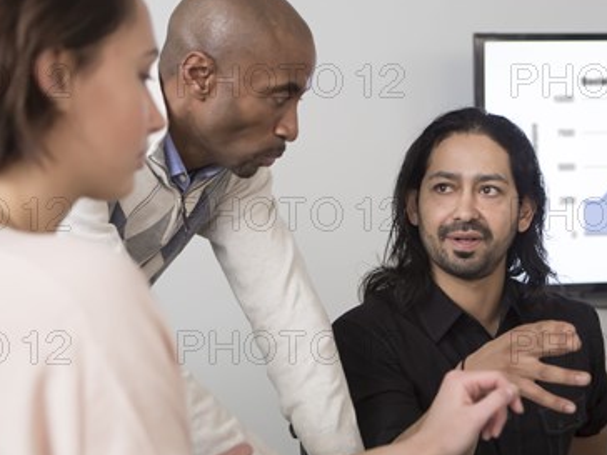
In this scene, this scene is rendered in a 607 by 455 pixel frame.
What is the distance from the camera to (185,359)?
128 inches

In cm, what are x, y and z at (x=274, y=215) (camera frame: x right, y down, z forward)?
(-5, -2, 216)

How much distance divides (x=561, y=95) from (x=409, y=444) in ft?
6.71

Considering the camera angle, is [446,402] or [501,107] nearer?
[446,402]

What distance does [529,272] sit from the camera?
2719 mm

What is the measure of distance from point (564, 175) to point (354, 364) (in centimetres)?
120

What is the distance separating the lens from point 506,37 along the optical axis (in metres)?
3.28

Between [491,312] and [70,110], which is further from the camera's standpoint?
[491,312]

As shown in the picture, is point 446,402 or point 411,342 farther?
point 411,342

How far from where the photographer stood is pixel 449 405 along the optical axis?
4.56ft

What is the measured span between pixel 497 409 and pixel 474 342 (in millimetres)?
1086

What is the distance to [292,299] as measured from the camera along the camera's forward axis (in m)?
2.04

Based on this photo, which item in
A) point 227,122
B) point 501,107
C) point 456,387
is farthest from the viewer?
point 501,107

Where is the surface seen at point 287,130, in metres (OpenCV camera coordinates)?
(-0.02, -0.15, 2.09)

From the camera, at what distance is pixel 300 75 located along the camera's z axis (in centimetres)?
208

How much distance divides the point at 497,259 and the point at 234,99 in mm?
738

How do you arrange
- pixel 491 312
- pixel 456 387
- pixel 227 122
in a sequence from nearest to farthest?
pixel 456 387, pixel 227 122, pixel 491 312

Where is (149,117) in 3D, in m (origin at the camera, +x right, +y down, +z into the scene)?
(-0.12, -0.09, 1.03)

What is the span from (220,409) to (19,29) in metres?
0.69

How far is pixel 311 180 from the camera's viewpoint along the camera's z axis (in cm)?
330

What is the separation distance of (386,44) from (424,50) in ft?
0.33

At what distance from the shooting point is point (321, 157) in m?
3.31

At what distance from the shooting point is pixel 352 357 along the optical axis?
2.34 metres
